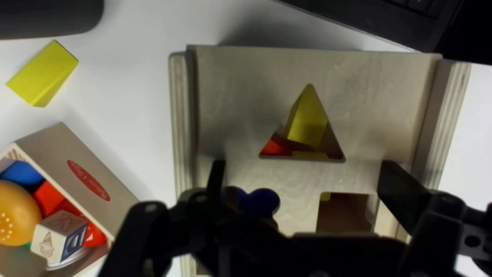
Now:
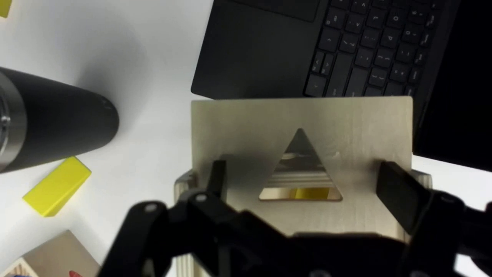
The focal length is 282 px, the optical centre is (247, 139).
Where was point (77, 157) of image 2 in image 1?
[60, 43]
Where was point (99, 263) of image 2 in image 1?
[97, 156]
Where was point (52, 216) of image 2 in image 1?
[42, 106]
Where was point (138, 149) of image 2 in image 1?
[128, 37]
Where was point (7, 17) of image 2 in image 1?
out of view
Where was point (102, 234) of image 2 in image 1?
[97, 128]
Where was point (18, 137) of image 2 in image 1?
out of view
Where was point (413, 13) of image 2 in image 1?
out of view
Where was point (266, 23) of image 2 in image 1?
out of view
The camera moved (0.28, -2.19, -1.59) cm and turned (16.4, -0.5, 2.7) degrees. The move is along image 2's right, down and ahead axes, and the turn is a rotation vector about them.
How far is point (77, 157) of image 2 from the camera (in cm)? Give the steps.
In image 1: (60, 43)
Lens distortion: small
With the camera's turn undone = (60, 43) rotated by (-16.4, 0.5, -2.7) degrees = (70, 136)
Parallax in y = 136 - 157 = -21 px
Pixels from centre = 136 - 139 = -3 px
Depth = (focal length · move down - pixels from centre · move ahead) / parallax = (282 · (-2.19) - (-3) · (-1.59)) / (-21) = (-617.58 - 4.77) / (-21) = -622.35 / (-21) = 29.6 cm
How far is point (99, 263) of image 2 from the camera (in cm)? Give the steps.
In image 1: (97, 156)
Lens distortion: small
With the camera's turn undone = (97, 156) rotated by (-16.4, 0.5, -2.7) degrees = (94, 248)
Parallax in y = 248 - 263 = -15 px
Pixels from centre = 248 - 139 = 109 px
Depth = (focal length · move down - pixels from centre · move ahead) / parallax = (282 · (-2.19) - 109 · (-1.59)) / (-15) = (-617.58 - (-173.31)) / (-15) = -444.27 / (-15) = 29.6 cm
